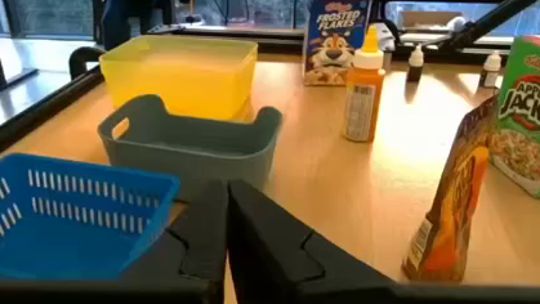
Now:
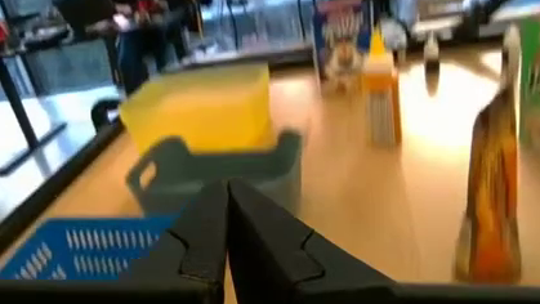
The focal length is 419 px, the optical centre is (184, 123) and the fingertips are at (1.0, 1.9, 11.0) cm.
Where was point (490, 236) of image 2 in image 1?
[446, 238]
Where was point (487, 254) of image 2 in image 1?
[440, 254]
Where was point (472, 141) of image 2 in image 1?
[450, 151]
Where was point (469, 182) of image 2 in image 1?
[439, 187]
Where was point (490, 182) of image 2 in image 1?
[457, 190]
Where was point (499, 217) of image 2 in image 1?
[457, 222]
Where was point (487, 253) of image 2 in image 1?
[440, 252]
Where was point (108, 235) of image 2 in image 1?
[72, 180]
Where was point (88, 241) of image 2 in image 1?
[50, 183]
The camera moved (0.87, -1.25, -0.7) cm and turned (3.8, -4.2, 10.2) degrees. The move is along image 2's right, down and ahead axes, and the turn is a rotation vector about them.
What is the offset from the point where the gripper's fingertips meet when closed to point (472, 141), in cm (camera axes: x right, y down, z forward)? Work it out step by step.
Same point in image 1: (450, 151)
Lens distortion: small
Without the rotation = (450, 151) rotated by (-3.8, 4.2, -10.2) degrees = (499, 128)
Shift in x = 499 − 472 = 27 px
Pixels from centre = 499 − 184 = 315 px
Depth = (focal length × move right − pixels from centre × move ahead) / shift = (419 × 0.87 − 315 × (-0.7)) / 27 = (364.53 − (-220.5)) / 27 = 585.03 / 27 = 21.7 cm
Right of the camera ≈ 15.1 cm
Down from the camera ≈ 0.9 cm
From the fingertips = (right, down, depth) − fingertips = (15.1, 0.9, 21.7) − (1.0, 1.9, 11.0) = (14.1, -1.0, 10.7) cm
If I closed now, would that point be between the fingertips? no
